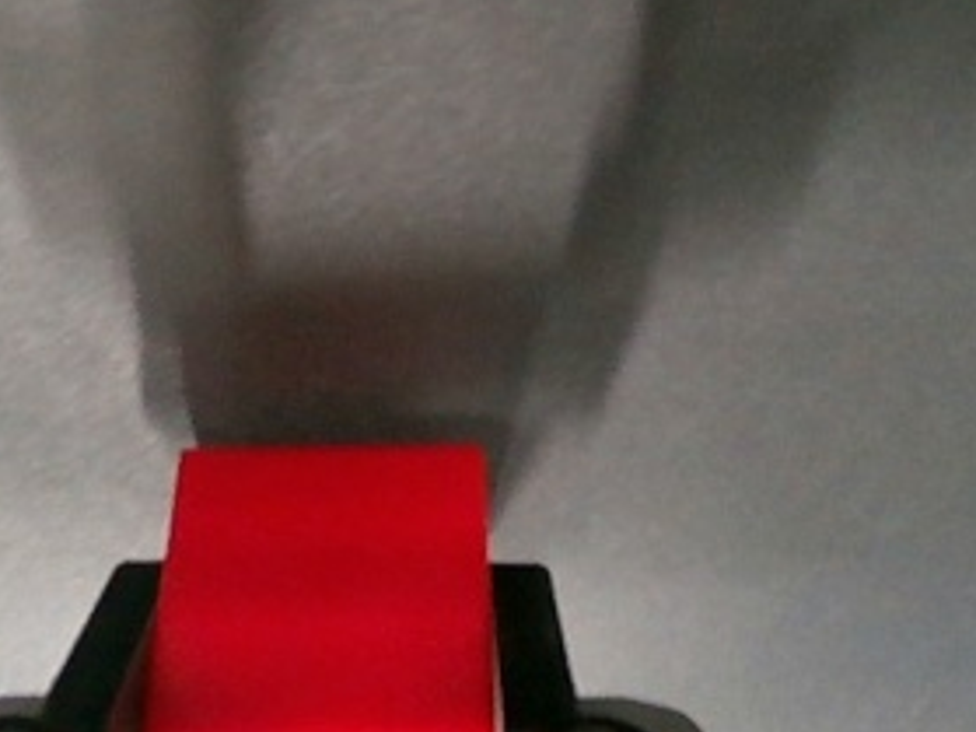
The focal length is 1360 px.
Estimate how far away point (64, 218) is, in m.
0.13
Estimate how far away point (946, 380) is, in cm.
15.7
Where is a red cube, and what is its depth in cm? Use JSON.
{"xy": [323, 670], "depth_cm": 13.3}
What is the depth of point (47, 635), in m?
0.19
